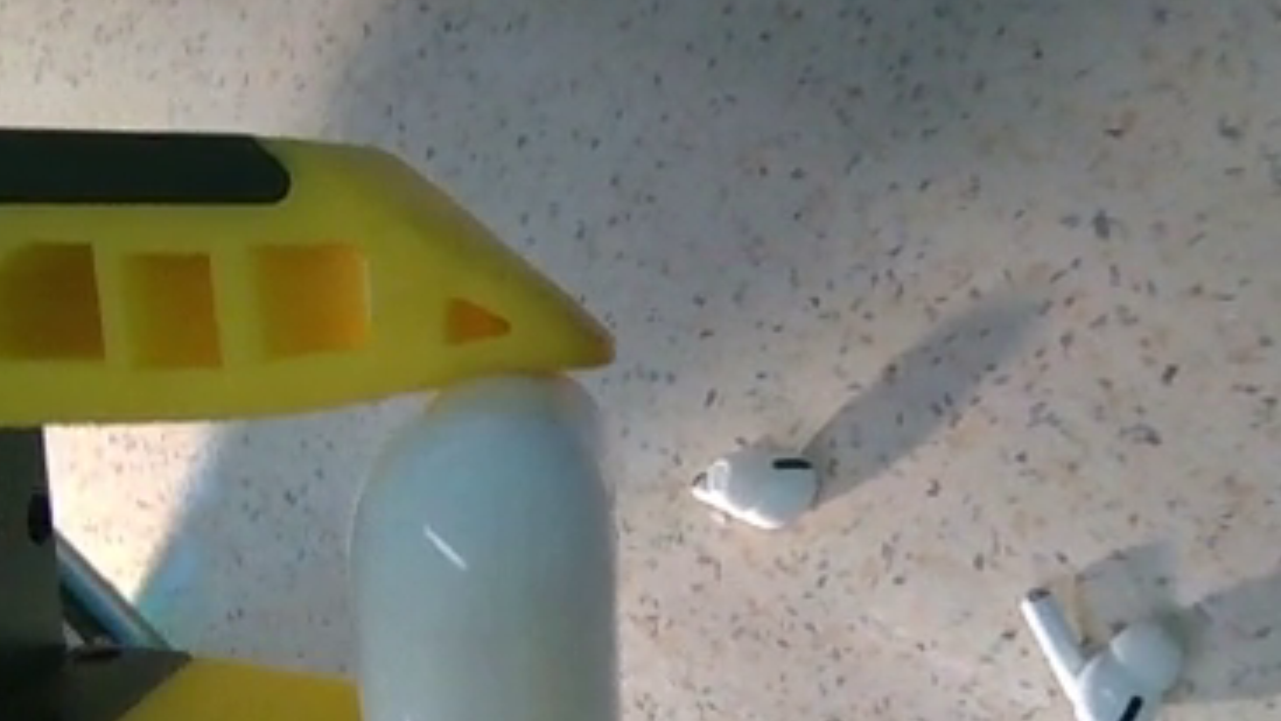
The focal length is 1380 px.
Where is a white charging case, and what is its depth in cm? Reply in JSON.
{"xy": [481, 701], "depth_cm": 10.8}
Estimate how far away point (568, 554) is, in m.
0.110
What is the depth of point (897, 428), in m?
0.280
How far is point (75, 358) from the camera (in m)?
0.120
